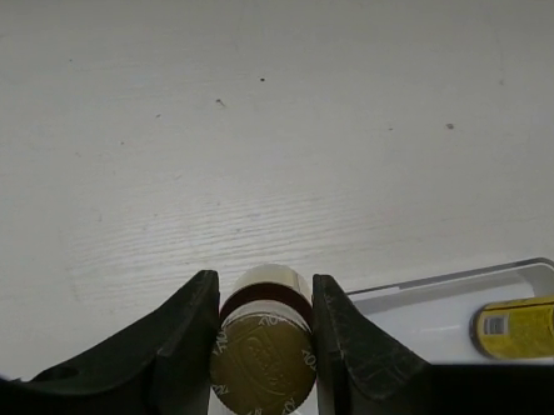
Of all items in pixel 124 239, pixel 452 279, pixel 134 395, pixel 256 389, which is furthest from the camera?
pixel 124 239

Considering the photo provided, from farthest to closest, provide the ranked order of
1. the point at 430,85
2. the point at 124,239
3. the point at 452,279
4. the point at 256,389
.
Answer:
the point at 430,85 → the point at 124,239 → the point at 452,279 → the point at 256,389

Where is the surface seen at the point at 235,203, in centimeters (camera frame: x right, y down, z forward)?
(-3.4, -0.3, 40.4)

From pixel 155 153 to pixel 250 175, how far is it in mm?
81

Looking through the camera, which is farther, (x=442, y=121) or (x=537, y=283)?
(x=442, y=121)

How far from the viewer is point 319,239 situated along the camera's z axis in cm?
40.1

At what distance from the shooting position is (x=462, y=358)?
376 mm

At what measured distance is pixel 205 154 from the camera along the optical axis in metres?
0.41

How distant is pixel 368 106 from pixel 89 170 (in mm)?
245

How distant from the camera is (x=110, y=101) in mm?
420

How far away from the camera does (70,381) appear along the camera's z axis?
6.6 cm

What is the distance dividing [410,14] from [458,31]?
0.05 m

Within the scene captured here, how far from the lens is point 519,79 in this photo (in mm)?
467

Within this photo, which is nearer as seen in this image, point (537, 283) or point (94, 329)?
point (94, 329)

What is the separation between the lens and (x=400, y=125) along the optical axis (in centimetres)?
44.0

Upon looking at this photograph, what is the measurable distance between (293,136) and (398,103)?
0.10 m

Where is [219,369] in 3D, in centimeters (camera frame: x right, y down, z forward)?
(-1.4, 3.9, 11.5)

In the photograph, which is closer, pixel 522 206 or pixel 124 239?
pixel 124 239

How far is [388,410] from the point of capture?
4.2cm

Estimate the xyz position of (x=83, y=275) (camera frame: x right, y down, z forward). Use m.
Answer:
(-0.149, 0.052, 0.375)

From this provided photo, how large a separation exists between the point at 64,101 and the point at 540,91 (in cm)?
43.3

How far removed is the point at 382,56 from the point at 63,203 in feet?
1.01

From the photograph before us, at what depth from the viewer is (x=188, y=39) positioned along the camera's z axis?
1.463ft
